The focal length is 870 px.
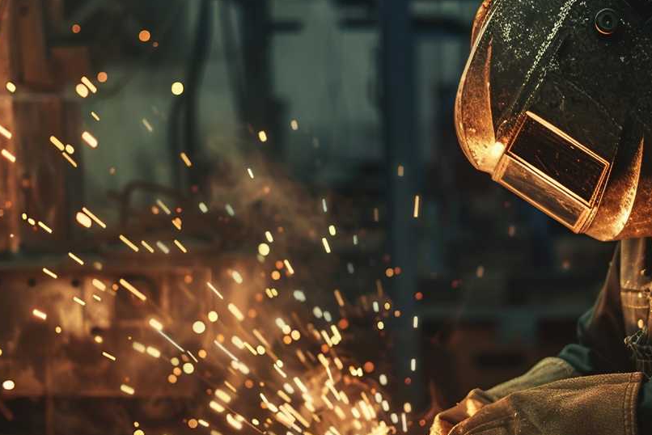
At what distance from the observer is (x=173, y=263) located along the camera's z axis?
12.9ft

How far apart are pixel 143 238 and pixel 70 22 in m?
1.26

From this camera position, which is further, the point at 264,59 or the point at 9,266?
the point at 264,59

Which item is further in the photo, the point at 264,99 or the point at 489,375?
the point at 264,99

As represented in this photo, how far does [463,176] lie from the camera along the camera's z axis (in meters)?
6.70

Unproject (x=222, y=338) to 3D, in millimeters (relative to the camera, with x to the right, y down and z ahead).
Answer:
(-500, 586, 4269)

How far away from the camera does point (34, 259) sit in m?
3.90

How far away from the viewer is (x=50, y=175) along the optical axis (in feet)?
13.6

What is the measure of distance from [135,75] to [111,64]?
4.06 ft

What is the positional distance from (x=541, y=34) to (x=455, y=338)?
414 cm

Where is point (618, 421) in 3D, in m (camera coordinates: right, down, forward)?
(0.49, 0.34, 1.46)

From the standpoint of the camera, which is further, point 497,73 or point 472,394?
point 472,394

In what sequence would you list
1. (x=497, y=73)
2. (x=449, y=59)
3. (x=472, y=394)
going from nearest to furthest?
1. (x=497, y=73)
2. (x=472, y=394)
3. (x=449, y=59)

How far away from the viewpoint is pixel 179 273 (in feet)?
12.9

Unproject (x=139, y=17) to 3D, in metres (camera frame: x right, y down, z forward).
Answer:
(-1.43, -1.53, 6.66)

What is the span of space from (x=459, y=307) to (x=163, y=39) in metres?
3.80

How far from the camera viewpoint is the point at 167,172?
24.9 feet

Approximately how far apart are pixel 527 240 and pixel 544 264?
1.42ft

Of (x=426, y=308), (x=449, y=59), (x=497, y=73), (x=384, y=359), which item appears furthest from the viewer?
(x=449, y=59)

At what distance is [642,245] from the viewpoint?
1902mm

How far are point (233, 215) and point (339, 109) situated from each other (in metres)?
3.62

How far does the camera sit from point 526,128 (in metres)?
1.67

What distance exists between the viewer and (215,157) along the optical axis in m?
6.91
